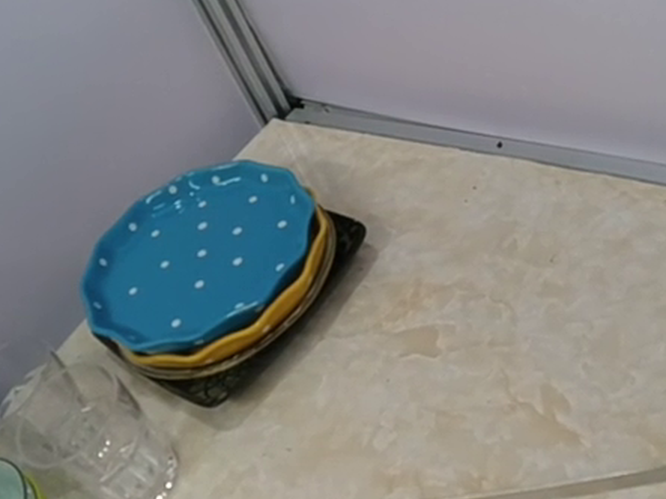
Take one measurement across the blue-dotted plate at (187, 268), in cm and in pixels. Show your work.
Physical size ≈ 19.5 cm
Edge pixels: (91, 324), (307, 193)
Size in pixels = √((307 - 91)² + (324 - 193)²) = 253 px
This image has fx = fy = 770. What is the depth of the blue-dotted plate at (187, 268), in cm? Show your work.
Distance = focal length · physical size / size in pixels = 770 · 19.5 / 253 = 59.3 cm
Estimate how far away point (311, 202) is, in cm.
58.8
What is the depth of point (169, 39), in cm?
74.1
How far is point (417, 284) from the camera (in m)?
0.578
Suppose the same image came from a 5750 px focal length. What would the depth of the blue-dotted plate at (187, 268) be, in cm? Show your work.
Distance = focal length · physical size / size in pixels = 5750 · 19.5 / 253 = 443.2 cm
